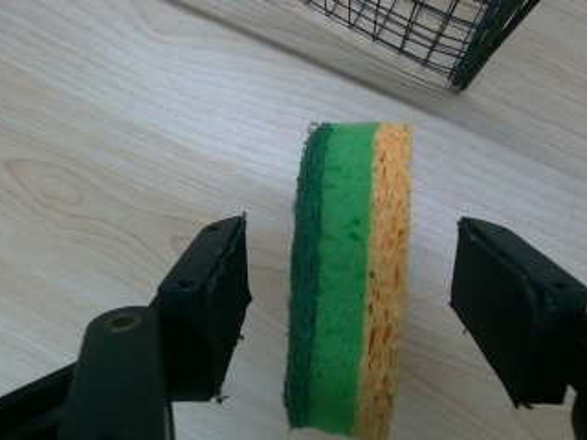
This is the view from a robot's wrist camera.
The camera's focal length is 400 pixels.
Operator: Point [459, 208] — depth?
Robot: About 7.1 inches.
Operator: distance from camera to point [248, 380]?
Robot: Point [248, 380] sits about 7.5 inches away.
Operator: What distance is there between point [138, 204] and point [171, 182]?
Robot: 0.8 inches or so.
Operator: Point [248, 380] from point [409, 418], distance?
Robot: 3.0 inches
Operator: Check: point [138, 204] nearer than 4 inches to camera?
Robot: no
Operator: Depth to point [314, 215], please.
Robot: I'd say 3.5 inches.
